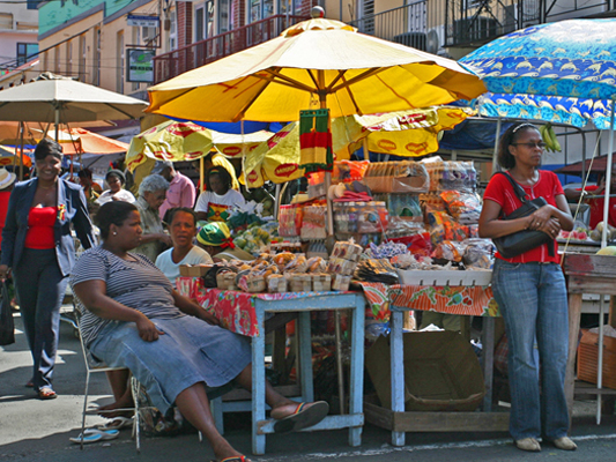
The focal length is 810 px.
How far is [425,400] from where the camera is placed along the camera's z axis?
4966 mm

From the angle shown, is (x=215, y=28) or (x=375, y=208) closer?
(x=375, y=208)

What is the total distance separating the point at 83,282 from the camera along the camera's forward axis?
184 inches

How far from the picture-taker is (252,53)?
5.40m

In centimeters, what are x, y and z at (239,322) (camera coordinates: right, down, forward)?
(-40, 54, 470)

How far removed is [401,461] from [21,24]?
5099 centimetres

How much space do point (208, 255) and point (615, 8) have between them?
988 cm

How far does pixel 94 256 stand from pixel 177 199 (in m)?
6.02

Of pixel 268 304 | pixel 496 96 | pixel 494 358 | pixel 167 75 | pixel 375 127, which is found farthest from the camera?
pixel 167 75

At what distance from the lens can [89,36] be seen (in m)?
31.2

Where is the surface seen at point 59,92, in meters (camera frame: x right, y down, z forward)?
(-2.41, -1.34, 7.80)

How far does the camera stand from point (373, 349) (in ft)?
17.6

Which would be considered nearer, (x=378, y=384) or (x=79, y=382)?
(x=378, y=384)

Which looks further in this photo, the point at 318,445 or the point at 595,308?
the point at 595,308

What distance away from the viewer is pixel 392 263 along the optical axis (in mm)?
5086

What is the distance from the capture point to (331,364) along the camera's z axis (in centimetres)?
554

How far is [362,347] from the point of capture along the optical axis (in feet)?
15.7

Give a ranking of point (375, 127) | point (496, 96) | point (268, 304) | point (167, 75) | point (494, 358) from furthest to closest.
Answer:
point (167, 75)
point (375, 127)
point (496, 96)
point (494, 358)
point (268, 304)

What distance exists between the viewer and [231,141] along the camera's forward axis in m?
11.9

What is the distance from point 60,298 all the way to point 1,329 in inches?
27.0

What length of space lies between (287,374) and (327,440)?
0.93 m

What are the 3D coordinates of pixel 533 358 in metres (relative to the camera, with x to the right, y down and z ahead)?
(1.33, 0.75, 4.77)

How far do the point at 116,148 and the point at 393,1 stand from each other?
24.7 feet
